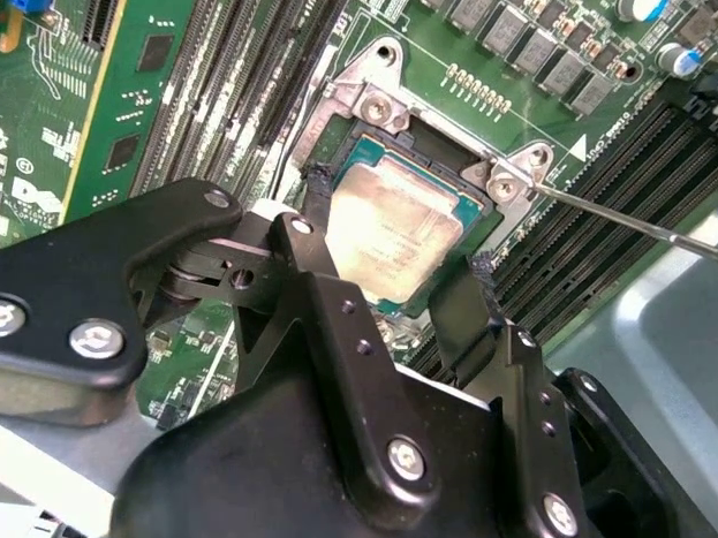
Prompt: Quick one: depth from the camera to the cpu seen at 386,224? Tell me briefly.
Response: Approximately 14.5 centimetres.

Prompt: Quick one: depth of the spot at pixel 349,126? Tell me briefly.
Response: Approximately 13.6 centimetres.

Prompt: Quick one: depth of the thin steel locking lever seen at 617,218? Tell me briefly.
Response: Approximately 11.0 centimetres.

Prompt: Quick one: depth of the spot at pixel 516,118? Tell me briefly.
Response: Approximately 13.5 centimetres.

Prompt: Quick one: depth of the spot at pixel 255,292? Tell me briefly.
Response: Approximately 10.9 centimetres.

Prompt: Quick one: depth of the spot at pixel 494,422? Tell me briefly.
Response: Approximately 9.1 centimetres.

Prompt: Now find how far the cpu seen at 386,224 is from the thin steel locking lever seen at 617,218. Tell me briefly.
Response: 6.4 centimetres or so.

